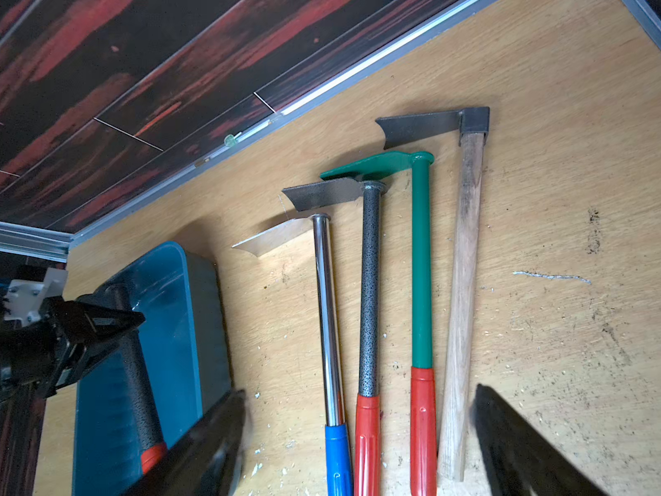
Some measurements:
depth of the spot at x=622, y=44 It's 0.276 meters away.
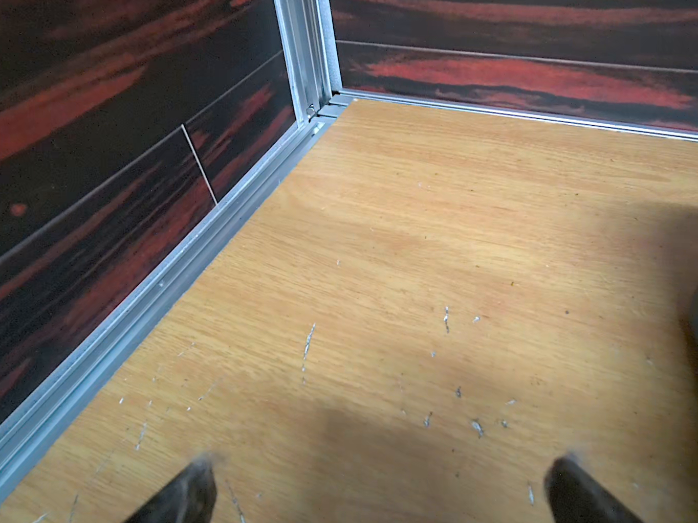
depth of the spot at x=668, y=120 It's 0.328 meters away.
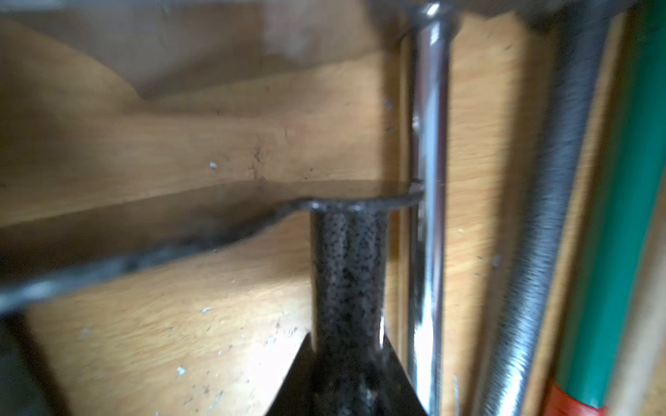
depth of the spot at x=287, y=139 It's 0.111 meters away.
